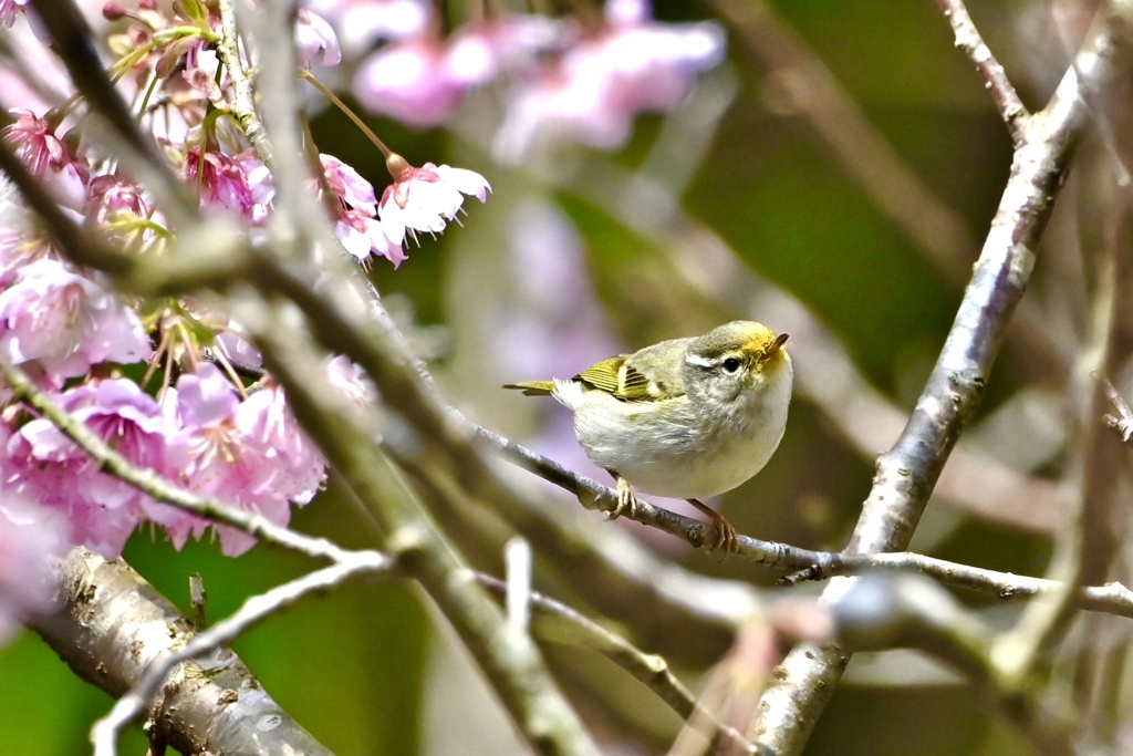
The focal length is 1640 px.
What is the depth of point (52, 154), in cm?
35.4
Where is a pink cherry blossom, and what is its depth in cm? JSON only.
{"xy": [238, 454], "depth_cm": 35.2}
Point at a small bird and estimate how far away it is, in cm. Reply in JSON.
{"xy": [683, 414], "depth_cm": 47.3}
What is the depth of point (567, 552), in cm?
27.0
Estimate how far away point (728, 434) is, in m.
0.467
